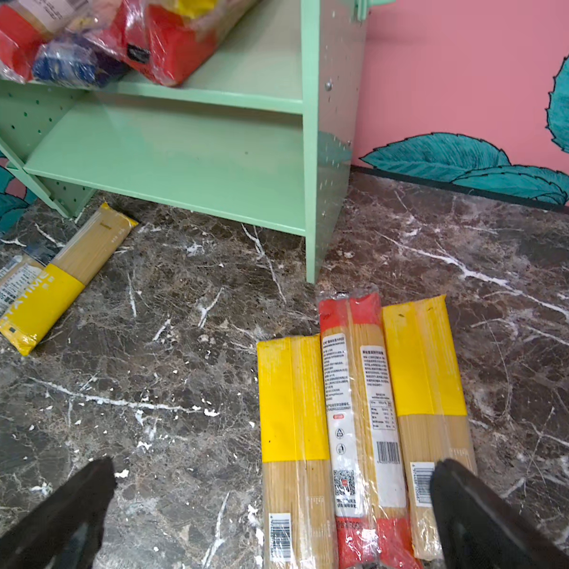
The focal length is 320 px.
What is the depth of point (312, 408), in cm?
38.4
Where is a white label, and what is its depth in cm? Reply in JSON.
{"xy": [386, 445], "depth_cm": 35.3}
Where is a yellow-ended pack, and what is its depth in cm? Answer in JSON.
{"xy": [32, 315], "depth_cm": 50.1}
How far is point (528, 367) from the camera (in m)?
0.401
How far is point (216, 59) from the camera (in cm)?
29.7
